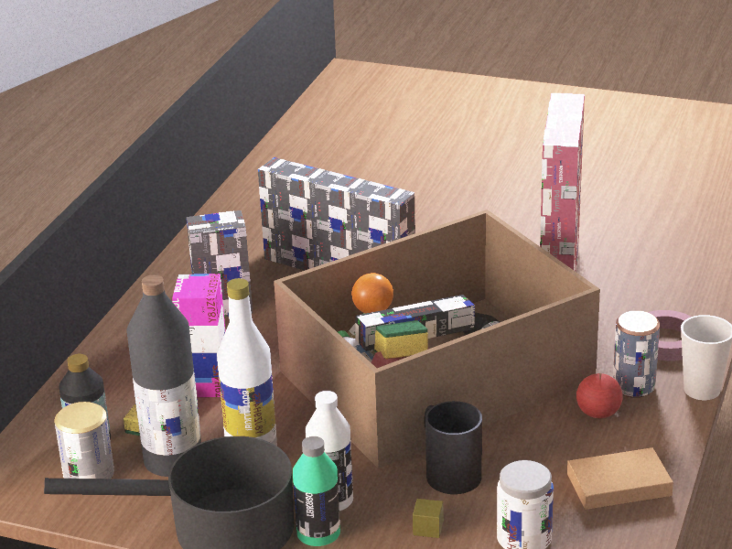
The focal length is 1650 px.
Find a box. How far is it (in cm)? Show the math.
Pixel: (619, 478)
Opposite edges: (573, 485), (665, 471)
Span in pixels = sqrt((665 - 573)**2 + (485 - 471)**2) = 93 px
Actual span ~ 13.4 cm
Distance = focal length * actual span / span in pixels = 1650 * 13.4 / 93 = 237.7 cm
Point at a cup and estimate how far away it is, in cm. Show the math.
Pixel: (705, 355)
Opposite edges: (706, 315), (706, 399)
Span in pixels = 399 - 315 = 84 px
Actual span ~ 12.9 cm
Distance = focal length * actual span / span in pixels = 1650 * 12.9 / 84 = 253.4 cm
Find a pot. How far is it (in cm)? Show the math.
Pixel: (215, 488)
Opposite edges: (44, 492), (292, 492)
Span in pixels = 292 - 44 = 248 px
Actual span ~ 33.3 cm
Distance = focal length * actual span / span in pixels = 1650 * 33.3 / 248 = 221.6 cm
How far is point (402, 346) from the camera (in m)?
2.439
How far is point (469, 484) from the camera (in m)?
2.364
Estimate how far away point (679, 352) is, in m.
2.627
